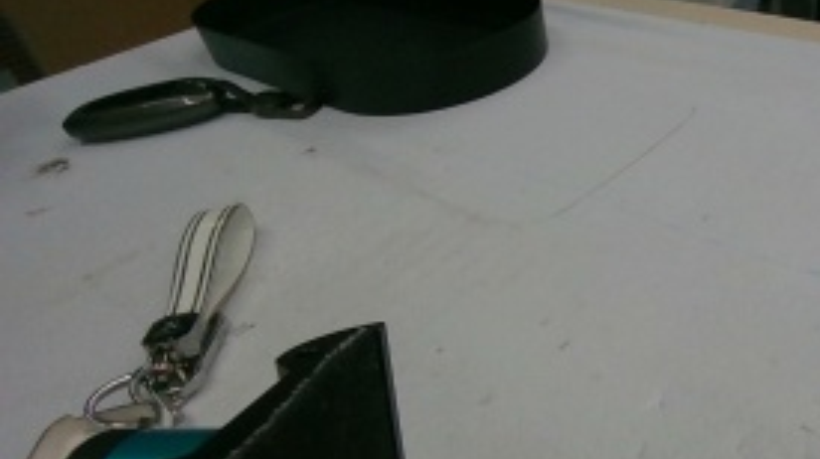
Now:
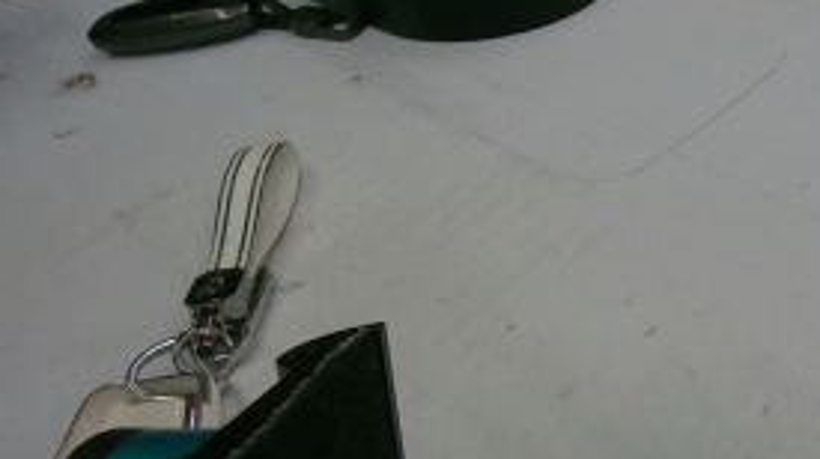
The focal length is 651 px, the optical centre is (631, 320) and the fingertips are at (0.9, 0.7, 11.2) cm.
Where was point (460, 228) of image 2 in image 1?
[399, 270]
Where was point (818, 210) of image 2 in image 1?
[716, 236]
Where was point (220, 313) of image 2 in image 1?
[175, 351]
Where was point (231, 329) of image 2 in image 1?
[184, 366]
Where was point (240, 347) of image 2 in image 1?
[192, 381]
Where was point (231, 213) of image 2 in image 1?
[188, 267]
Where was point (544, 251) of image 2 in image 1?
[473, 285]
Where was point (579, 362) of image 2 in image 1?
[500, 374]
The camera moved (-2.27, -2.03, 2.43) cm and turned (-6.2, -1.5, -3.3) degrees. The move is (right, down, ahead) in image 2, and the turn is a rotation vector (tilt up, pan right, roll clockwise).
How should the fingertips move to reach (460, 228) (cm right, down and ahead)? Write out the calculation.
Same point in image 1: (399, 270)
Lens distortion: small
Without the rotation = (399, 270) rotated by (6.2, 1.5, 3.3) degrees = (420, 186)
Shift in y = 186 - 228 = -42 px
Pixels from centre = 186 - 320 = -134 px
Depth = (focal length * move down - pixels from centre * move ahead) / shift = (651 * (-2.03) - (-134) * 2.43) / (-42) = (-1321.53 - (-325.62)) / (-42) = -995.91 / (-42) = 23.7 cm
Right of the camera = (x - centre x) * depth / focal length = (460 - 631) * 23.7 / 651 = -6.2 cm
Down from the camera = (y - centre y) * depth / focal length = (228 - 320) * 23.7 / 651 = -3.3 cm
Offset = (right, down, depth) - fingertips = (-6.2, -3.3, 23.7) - (0.9, 0.7, 11.2) = (-7.1, -4.0, 12.5) cm
If I closed now, would that point be between the fingertips? no
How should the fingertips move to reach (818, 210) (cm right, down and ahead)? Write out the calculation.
Same point in image 1: (716, 236)
Lens distortion: small
Without the rotation = (716, 236) rotated by (6.2, 1.5, 3.3) degrees = (742, 168)
Shift in x = 742 - 818 = -76 px
Pixels from centre = 742 - 631 = 111 px
Depth = (focal length * move right - pixels from centre * move ahead) / shift = (651 * (-2.27) - 111 * 2.43) / (-76) = (-1477.77 - 269.73) / (-76) = -1747.5 / (-76) = 23.0 cm
Right of the camera = (x - centre x) * depth / focal length = (818 - 631) * 23.0 / 651 = 6.6 cm
Down from the camera = (y - centre y) * depth / focal length = (210 - 320) * 23.0 / 651 = -3.9 cm
Offset = (right, down, depth) - fingertips = (6.6, -3.9, 23.0) - (0.9, 0.7, 11.2) = (5.7, -4.6, 11.8) cm
If I closed now, would that point be between the fingertips? no
